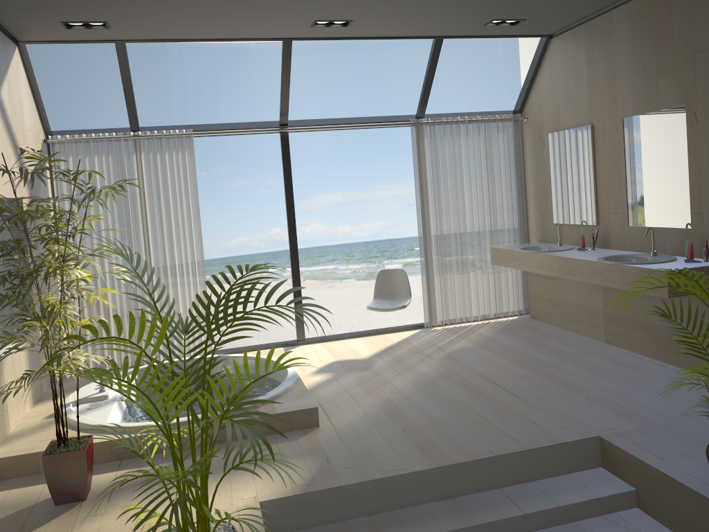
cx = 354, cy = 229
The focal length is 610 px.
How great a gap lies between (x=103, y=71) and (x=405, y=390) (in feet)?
42.4

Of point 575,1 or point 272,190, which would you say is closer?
point 575,1

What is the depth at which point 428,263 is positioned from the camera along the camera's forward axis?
20.2 feet

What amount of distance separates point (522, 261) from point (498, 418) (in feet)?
7.21

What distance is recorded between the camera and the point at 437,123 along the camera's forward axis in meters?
6.07

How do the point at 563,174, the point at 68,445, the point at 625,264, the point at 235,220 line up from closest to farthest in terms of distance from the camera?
the point at 68,445 < the point at 625,264 < the point at 563,174 < the point at 235,220

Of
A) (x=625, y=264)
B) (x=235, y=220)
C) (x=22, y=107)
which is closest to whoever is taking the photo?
(x=625, y=264)

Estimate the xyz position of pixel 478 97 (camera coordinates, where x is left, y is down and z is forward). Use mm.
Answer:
(-3252, -3468, 16126)

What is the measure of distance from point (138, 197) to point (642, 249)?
4245 millimetres

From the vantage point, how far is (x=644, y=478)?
299 centimetres

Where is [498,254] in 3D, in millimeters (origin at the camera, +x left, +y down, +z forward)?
(-1418, 249, 6018)

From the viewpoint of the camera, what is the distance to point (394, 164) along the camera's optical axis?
16313mm

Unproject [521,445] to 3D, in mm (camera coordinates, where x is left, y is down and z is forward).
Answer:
(-887, 1154, 3266)

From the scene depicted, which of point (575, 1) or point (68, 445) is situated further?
point (575, 1)

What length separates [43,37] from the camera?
4.59 meters

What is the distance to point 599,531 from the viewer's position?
2878 millimetres

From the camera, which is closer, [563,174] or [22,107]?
[22,107]

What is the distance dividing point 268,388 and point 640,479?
2560 millimetres

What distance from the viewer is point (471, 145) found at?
6181mm

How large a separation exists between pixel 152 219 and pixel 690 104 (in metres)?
4.36

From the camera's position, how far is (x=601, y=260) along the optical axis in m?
4.49

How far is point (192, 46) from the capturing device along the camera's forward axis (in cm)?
1540

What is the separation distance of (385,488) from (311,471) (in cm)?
40
